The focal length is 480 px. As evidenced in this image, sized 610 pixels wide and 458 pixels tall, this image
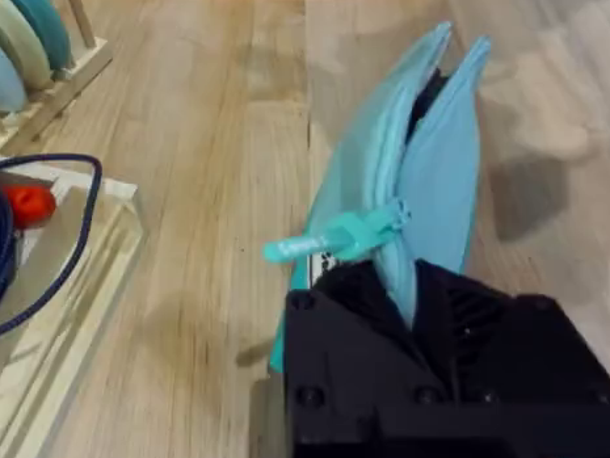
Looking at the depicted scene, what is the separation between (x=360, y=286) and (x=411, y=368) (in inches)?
1.60

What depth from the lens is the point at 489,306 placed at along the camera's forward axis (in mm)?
166

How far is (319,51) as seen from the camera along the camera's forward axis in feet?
1.320

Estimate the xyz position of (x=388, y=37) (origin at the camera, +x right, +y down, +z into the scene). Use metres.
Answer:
(0.072, -0.166, 0.423)

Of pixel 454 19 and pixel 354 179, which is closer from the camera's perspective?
pixel 354 179

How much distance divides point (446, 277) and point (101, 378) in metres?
0.173

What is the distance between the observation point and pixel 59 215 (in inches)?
9.41

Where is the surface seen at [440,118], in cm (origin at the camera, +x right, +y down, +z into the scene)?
(6.0, -4.9, 21.9)

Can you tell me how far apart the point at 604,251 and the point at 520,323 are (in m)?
0.192

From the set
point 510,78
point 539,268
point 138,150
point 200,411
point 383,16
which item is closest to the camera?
point 200,411

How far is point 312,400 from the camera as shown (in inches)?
5.09

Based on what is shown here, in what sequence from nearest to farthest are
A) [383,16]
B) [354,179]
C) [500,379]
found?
[500,379]
[354,179]
[383,16]

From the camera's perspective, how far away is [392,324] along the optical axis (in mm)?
155

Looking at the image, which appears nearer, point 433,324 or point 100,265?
point 433,324

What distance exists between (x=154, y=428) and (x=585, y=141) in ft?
1.151

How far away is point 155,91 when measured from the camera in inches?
14.07

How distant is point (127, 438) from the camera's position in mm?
218

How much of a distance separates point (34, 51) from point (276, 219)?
6.99 inches

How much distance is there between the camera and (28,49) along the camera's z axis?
276mm

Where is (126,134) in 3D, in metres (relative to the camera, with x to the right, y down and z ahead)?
(-0.125, -0.066, 0.329)

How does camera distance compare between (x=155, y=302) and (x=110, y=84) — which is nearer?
(x=155, y=302)

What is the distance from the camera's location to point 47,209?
8.86 inches

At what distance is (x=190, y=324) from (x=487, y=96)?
0.290 metres
